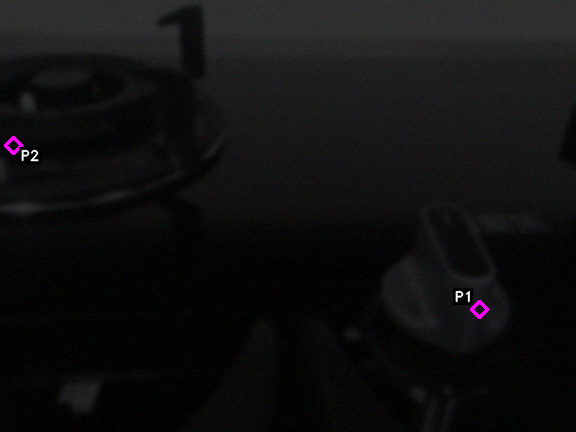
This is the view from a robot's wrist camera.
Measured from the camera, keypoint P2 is 0.28 m away.
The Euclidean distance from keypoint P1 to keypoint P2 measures 0.24 m.
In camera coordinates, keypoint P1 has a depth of 0.17 m.
